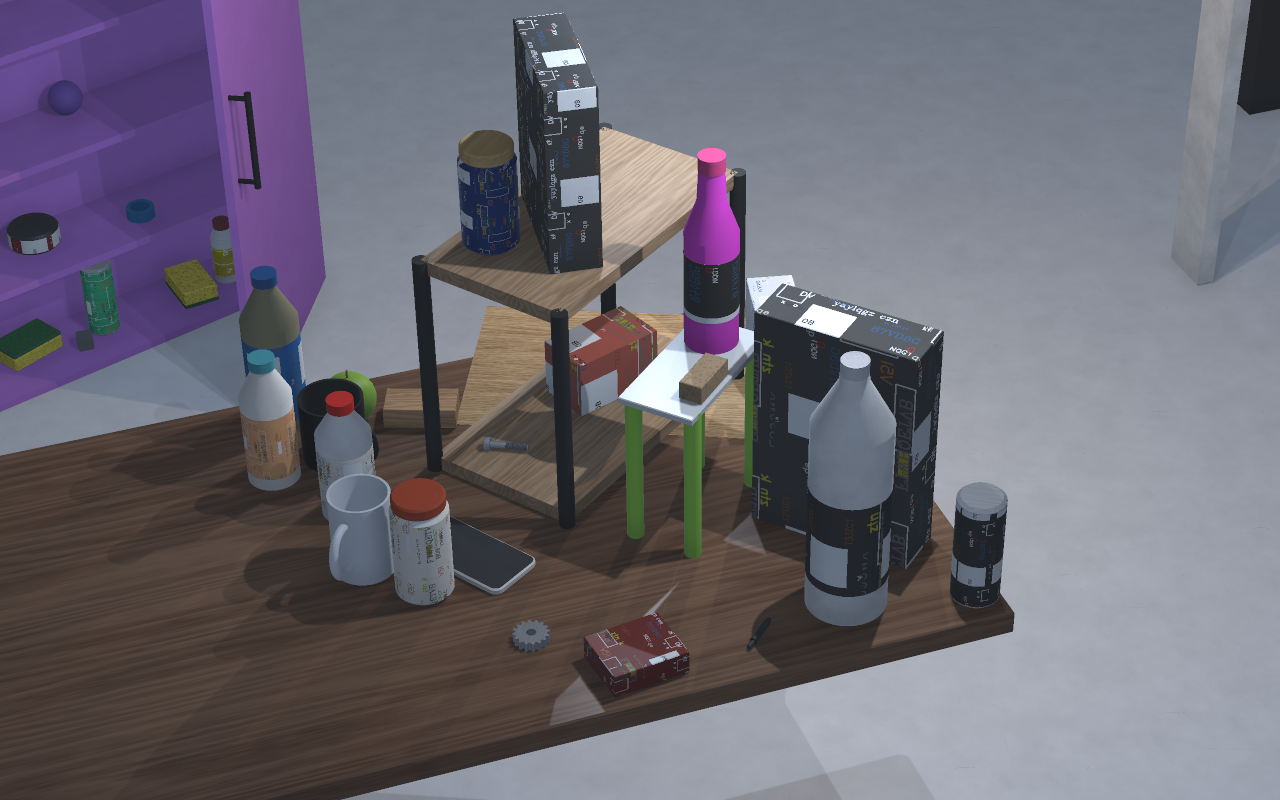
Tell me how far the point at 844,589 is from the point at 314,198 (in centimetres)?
205.6

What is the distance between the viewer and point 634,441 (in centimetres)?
283.2

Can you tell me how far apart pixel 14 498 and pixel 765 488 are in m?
0.845

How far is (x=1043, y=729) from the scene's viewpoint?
3.738m

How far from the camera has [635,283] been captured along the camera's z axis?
467.7cm

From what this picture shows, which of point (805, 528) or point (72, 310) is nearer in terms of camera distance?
point (805, 528)

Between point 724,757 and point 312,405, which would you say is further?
point 724,757

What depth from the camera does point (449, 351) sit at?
4.515m

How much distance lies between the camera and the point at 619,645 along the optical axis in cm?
272.5

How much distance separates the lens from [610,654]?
2.714 m

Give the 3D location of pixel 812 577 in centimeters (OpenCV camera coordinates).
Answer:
(18.0, 18.6, 277.6)

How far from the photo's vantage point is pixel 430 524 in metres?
2.757

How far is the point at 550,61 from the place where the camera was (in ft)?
9.032

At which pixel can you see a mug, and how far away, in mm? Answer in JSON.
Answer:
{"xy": [360, 529], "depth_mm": 2807}

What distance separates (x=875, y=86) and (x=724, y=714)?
184.5 centimetres

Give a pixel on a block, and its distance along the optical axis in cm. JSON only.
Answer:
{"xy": [410, 408], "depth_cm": 307.0}

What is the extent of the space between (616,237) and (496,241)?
0.135m

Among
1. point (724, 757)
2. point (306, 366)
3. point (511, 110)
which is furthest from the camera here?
point (511, 110)

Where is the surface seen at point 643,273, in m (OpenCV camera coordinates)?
(0.006, -0.224, 4.703)
